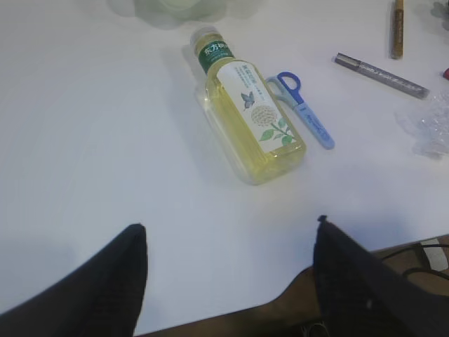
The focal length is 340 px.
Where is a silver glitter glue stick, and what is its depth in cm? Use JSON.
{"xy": [382, 76], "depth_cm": 46.9}
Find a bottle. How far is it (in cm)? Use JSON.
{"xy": [262, 140], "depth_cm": 34.8}
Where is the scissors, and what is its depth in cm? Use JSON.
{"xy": [289, 95], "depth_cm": 44.6}
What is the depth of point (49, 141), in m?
0.40
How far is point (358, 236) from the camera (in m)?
0.37
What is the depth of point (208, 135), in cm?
41.6
